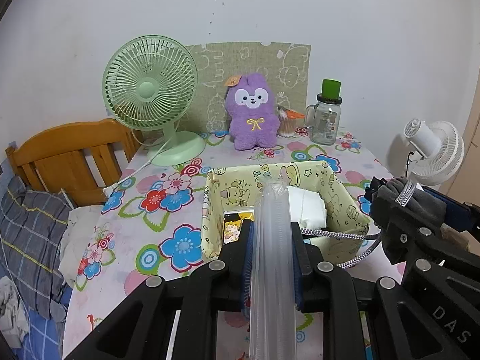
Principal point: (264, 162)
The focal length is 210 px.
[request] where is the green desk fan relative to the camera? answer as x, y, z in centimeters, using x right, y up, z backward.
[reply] [-23.0, 16.3, -33.3]
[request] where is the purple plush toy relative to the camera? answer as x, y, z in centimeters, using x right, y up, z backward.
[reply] [-3.8, 16.0, -52.0]
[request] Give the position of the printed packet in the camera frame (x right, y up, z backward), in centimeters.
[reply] [-5.4, -7.8, -30.8]
